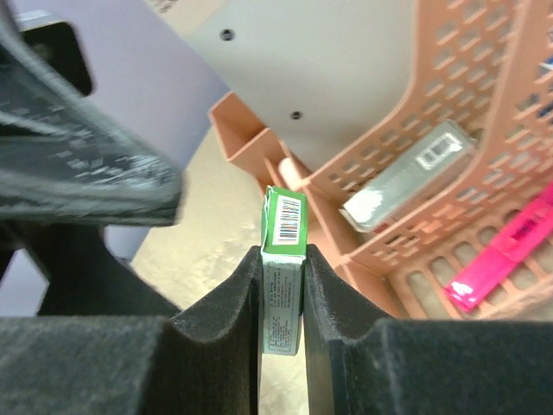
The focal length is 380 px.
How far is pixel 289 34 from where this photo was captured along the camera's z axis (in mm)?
267

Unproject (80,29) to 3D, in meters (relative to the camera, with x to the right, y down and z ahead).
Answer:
(-0.225, -0.204, 0.438)

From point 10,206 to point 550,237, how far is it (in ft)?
1.10

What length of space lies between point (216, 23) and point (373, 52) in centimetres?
11.8

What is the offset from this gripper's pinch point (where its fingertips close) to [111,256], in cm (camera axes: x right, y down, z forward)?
(-8.5, 0.6, 3.8)

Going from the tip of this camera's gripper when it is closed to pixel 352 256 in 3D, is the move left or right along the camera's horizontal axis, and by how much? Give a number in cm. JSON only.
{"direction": "right", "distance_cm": 5.4}

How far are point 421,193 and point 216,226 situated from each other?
0.917ft

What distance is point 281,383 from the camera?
37.5 cm

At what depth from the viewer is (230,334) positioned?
6.2 cm

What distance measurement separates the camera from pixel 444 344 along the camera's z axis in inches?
1.27

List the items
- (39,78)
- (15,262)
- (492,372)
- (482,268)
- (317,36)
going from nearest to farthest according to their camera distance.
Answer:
(492,372)
(39,78)
(317,36)
(482,268)
(15,262)

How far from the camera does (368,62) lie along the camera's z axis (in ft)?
0.95

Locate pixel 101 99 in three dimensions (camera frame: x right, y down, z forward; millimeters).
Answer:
(-222, -137, 484)

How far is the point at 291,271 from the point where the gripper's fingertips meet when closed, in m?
0.03

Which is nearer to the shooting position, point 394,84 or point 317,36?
point 317,36

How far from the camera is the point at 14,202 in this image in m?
0.08

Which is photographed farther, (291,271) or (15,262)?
(15,262)

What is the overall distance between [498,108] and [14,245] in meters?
0.24

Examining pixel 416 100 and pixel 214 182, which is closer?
pixel 416 100

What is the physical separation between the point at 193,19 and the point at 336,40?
0.332ft

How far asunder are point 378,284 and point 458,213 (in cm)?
8.8

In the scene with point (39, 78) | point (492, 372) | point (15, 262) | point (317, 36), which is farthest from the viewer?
point (15, 262)

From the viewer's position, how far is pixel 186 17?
0.25m

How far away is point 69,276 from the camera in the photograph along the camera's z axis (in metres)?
0.18

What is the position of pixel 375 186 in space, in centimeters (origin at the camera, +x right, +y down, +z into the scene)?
(8.4, -1.8, 31.8)

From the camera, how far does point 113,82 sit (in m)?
0.48

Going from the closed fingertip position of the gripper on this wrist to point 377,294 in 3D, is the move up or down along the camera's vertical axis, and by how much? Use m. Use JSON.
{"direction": "down", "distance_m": 0.053}
